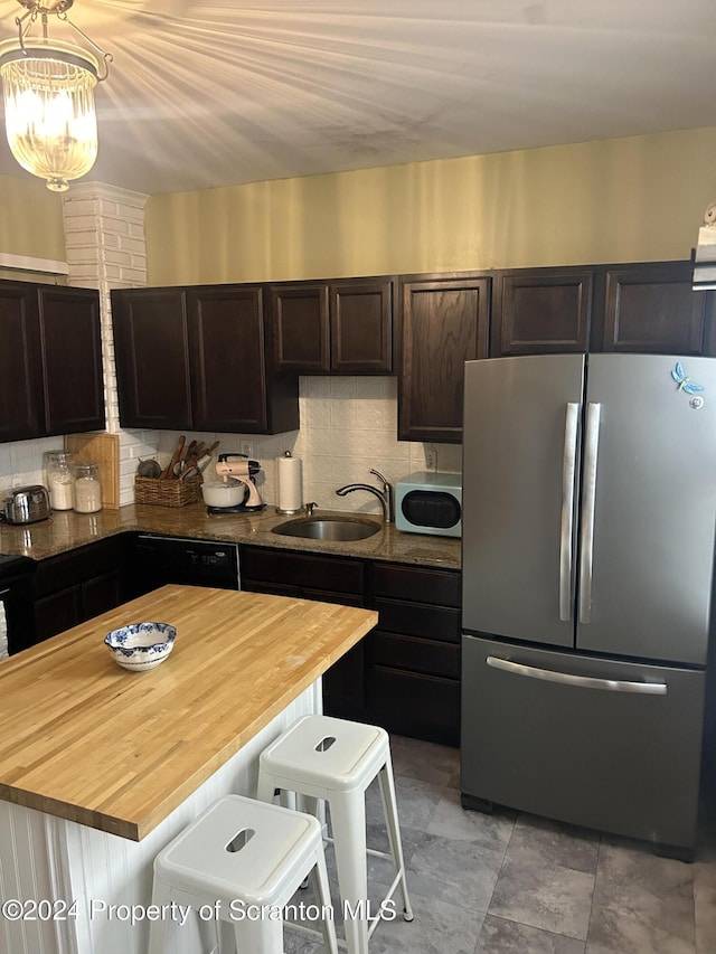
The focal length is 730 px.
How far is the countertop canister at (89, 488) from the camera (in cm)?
393.0
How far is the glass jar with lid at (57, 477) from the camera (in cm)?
395.3
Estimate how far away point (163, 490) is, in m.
4.070
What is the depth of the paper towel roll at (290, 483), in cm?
387.7
